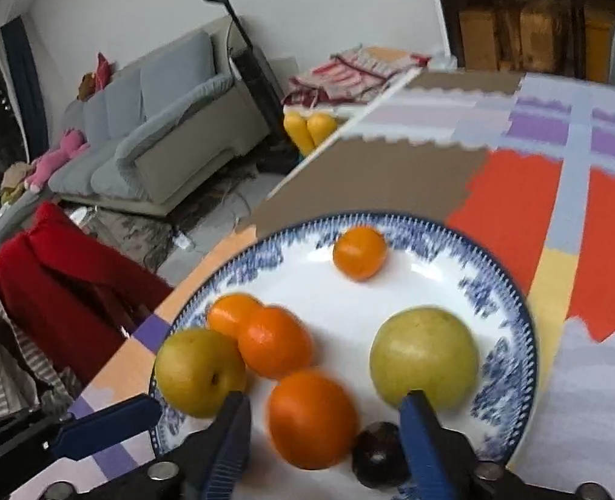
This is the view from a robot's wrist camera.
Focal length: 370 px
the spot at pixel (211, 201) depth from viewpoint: 1.996 m
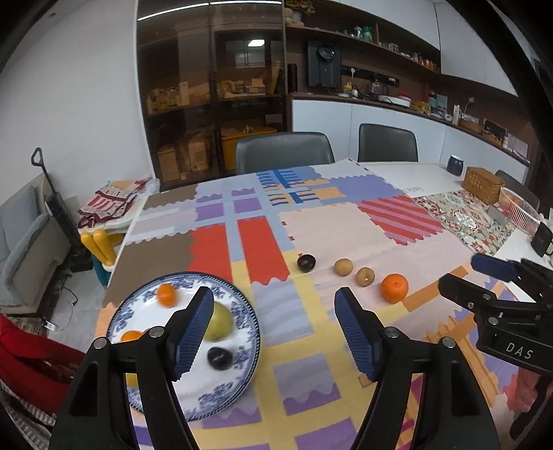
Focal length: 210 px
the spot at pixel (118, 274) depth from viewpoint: 0.313 m
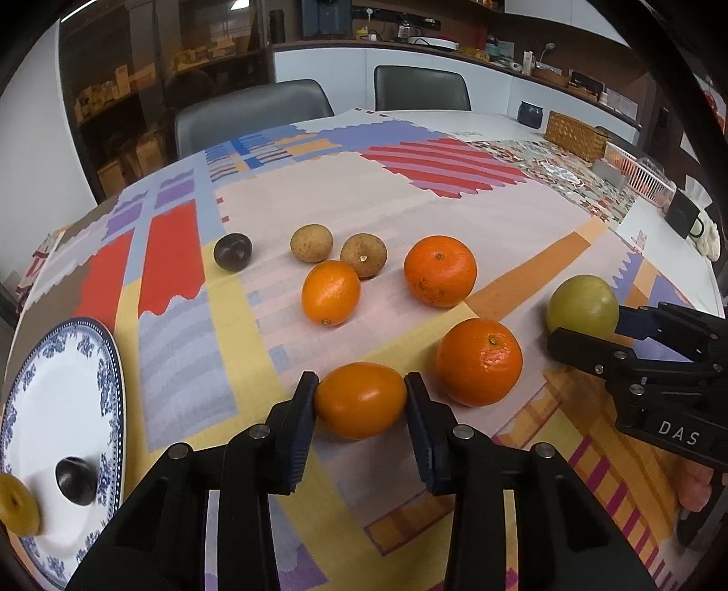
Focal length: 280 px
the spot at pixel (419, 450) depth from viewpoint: 0.085 m
